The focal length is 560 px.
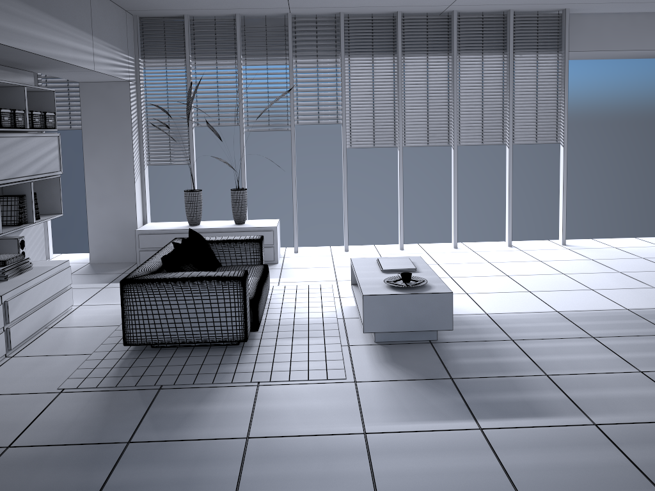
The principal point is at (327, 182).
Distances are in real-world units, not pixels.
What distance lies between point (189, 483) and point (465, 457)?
4.21 ft

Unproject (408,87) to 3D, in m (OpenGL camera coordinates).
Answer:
(1.05, 1.24, -7.31)

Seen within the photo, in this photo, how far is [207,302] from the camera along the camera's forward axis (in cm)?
399

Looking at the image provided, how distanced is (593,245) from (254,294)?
5.06m

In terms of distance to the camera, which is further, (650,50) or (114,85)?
(650,50)

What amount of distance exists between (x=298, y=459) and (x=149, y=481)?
0.68m

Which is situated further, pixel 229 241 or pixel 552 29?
pixel 552 29

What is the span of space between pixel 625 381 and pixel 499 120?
14.7 ft

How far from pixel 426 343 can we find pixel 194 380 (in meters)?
1.66

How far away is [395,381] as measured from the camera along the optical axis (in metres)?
3.50

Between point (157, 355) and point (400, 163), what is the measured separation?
4.18 metres

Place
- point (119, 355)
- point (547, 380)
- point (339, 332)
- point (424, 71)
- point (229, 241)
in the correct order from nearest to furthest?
point (547, 380) < point (119, 355) < point (339, 332) < point (229, 241) < point (424, 71)

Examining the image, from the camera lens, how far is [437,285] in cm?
423

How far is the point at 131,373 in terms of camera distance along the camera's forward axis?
3.70 metres

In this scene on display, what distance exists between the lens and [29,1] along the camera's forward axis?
4387 millimetres

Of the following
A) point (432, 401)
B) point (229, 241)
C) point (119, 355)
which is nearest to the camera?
point (432, 401)

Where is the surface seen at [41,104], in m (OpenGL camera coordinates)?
(-2.79, 0.77, -5.51)

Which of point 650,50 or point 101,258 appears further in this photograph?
point 650,50

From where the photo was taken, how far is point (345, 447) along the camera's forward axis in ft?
9.12

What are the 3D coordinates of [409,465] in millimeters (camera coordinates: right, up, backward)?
(382, -1315, -2619)

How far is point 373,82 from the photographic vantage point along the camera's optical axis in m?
7.28

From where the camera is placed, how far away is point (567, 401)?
3.19 m

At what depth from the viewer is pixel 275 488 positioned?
2475 millimetres
